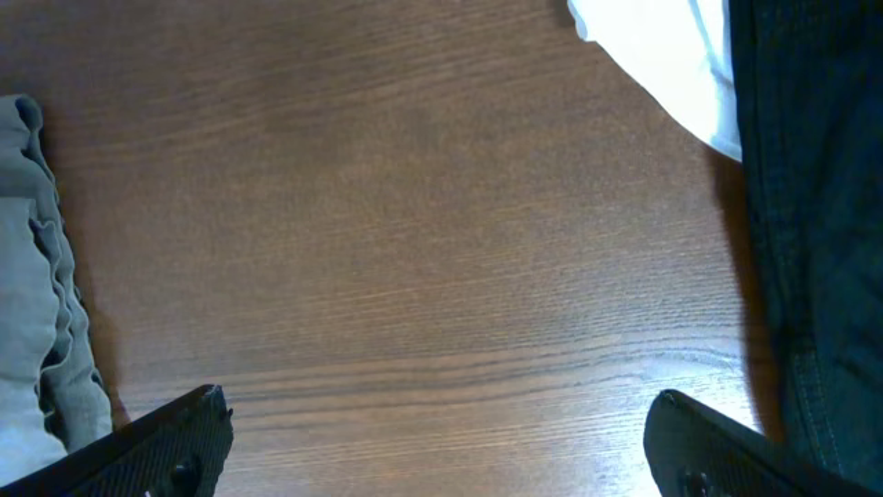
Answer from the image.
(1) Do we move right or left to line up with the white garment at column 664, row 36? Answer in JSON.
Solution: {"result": "right"}
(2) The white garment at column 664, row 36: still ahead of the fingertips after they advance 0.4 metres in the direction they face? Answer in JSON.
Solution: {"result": false}
